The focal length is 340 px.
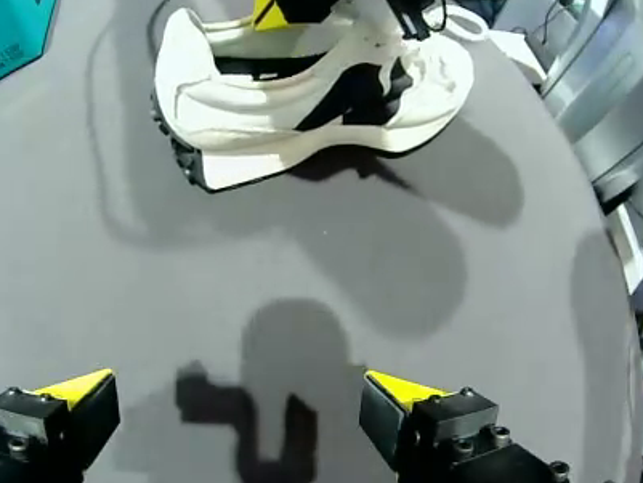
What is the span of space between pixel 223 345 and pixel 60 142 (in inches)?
9.49

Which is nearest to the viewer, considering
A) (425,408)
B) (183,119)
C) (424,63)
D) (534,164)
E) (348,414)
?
(425,408)

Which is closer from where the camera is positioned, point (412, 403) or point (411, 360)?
point (412, 403)

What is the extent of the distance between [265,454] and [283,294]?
111mm

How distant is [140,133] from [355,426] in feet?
0.940

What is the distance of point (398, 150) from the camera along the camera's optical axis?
0.277 metres

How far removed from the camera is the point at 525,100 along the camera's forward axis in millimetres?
358

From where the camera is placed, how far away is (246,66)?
0.219 meters

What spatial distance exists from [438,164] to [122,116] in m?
0.288

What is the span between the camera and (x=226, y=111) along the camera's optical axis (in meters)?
0.189

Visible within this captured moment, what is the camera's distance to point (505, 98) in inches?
13.73

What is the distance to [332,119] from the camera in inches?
8.71

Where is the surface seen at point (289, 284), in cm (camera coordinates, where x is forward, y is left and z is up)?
(23.2, 2.2, -3.0)

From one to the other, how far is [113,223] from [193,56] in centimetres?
13.8

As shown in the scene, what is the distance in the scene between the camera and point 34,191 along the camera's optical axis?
0.216 metres

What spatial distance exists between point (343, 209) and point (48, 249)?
9.34 inches

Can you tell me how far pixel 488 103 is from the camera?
0.337m

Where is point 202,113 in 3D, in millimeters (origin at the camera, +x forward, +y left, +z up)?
(184, 68, 78)

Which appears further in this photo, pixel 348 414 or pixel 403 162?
pixel 403 162

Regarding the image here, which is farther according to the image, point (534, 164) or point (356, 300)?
point (534, 164)

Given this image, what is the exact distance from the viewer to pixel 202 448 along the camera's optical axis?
0.183 meters

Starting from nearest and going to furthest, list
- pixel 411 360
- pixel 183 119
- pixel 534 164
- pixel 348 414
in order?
pixel 183 119 < pixel 348 414 < pixel 411 360 < pixel 534 164

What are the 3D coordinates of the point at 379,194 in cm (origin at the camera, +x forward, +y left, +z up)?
(26.8, -4.7, 3.7)
